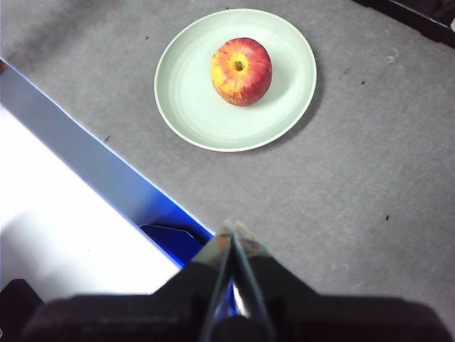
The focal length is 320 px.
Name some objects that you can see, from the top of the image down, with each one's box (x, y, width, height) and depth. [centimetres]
- light green plate: [154, 9, 162, 143], 42.0 cm
- red yellow apple: [210, 38, 62, 67], 35.4 cm

